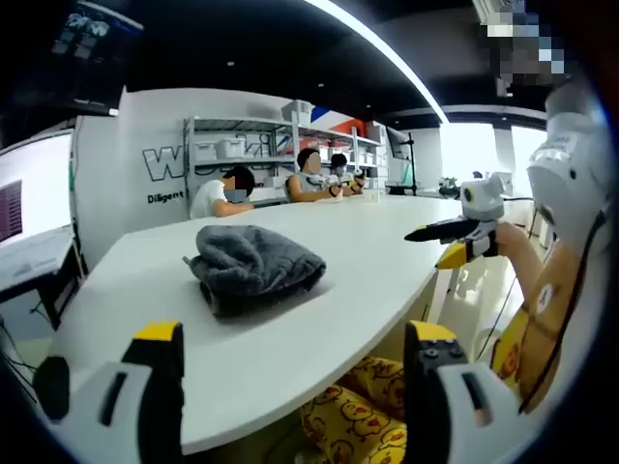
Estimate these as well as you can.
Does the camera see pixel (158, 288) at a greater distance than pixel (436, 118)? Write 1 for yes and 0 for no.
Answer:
0
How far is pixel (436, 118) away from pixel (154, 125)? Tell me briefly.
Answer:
About 7.33m, straight-line.
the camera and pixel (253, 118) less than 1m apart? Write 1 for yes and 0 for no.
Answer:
0
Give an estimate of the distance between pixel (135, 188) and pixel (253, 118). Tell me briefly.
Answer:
About 1.92m, straight-line.
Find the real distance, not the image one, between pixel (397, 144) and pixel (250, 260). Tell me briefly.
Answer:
Somewhere around 2.45m.
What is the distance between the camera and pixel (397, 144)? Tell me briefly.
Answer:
I'd estimate 2.10m.
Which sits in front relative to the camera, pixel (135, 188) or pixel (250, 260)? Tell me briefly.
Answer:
Pixel (250, 260) is closest.
